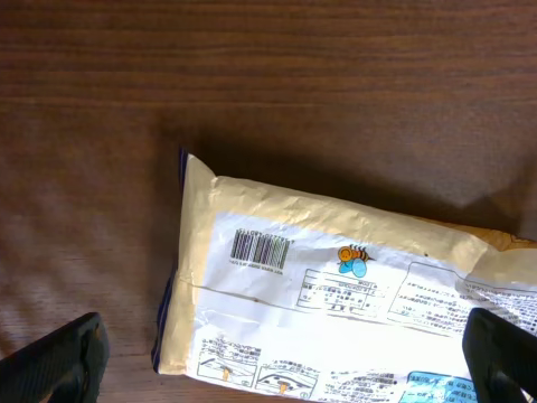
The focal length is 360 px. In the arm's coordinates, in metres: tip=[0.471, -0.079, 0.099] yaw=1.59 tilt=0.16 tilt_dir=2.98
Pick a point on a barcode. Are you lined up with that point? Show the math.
Barcode: at (258, 247)
Where the gripper would land: (282, 231)
Offset right in the picture ≈ -0.010 m
Offset up in the picture ≈ -0.008 m
Picture right, in the arm's axes = (cos(yaw), sin(yaw)) = (cos(1.59), sin(1.59)) = (-0.019, 1.000)
Picture up, in the arm's axes = (-sin(yaw), cos(yaw)) = (-1.000, -0.019)
Move = offset right × picture right + offset up × picture up = -0.010 × (-0.019, 1.000) + (-0.008) × (-1.000, -0.019) = (0.008, -0.010) m
Target = tip + move = (0.471, -0.079) + (0.008, -0.010) = (0.479, -0.089) m
Length of the move = √(0.008² + (-0.010)²) = 0.013 m
Lined up (within 0.02 m)? 0.013 < 0.02, so yes
